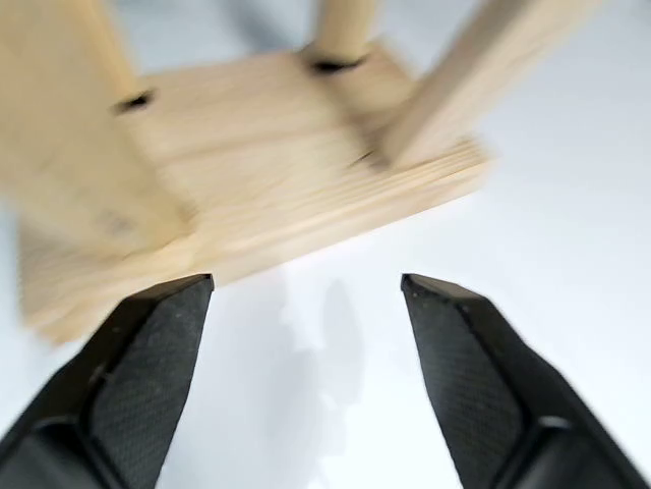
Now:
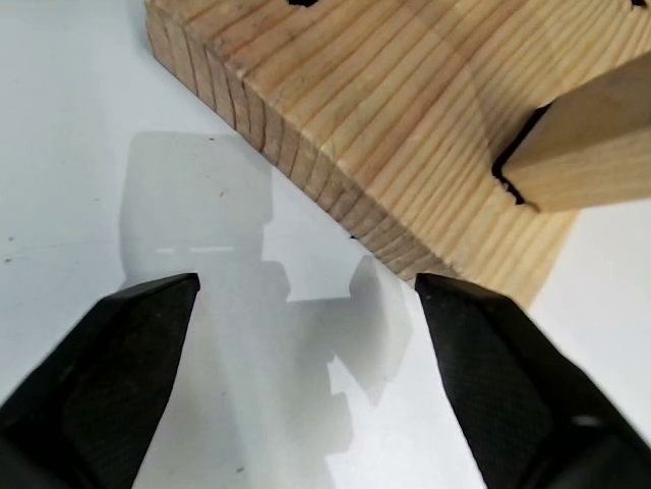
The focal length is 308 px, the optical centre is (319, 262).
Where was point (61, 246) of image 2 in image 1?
out of view
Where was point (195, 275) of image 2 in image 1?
on the gripper
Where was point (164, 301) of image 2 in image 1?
on the gripper
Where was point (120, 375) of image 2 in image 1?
on the gripper
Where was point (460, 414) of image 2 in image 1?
on the gripper
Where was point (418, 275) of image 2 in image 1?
on the gripper
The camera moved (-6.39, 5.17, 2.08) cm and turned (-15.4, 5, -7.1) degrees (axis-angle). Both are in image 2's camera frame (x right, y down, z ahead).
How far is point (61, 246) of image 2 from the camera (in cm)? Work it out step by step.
Match in image 1: out of view, so can't triangulate
Depth ≈ 10.3 cm
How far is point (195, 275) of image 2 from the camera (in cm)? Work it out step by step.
Match in image 1: it moves with the camera, so can't triangulate
Depth ≈ 9.4 cm
